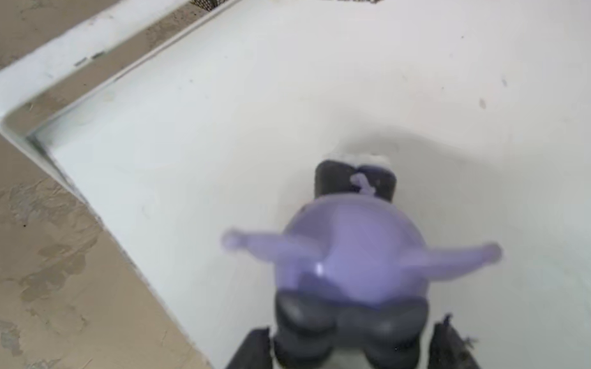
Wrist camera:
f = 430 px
Question: From where this photo was taken, how far away is the lilac-hooded toy located at [347, 258] in cm?
Answer: 8.8

Question: By what amount is the surface at [524, 169] deeper than the surface at [239, 357] in cm?
Answer: 4.6

Question: Tell me the distance from the viewpoint to the surface at [219, 24]. [cm]
Answer: 15.7

Question: how about the surface at [486, 71], is it farther than 10 cm from the camera
True or false?
Answer: True

Question: What distance is there between the surface at [397, 327] and the lilac-hooded toy located at [347, 258] in cm?
Answer: 1.5

Question: Estimate the camera's range to the surface at [378, 141]. [cm]
Answer: 14.1

Question: Tell me how far into the scene the surface at [397, 327] sits, measured from the camera. [cm]
Answer: 8.3

Question: need distance the surface at [378, 141] to the surface at [219, 24]
[cm]
Answer: 7.1

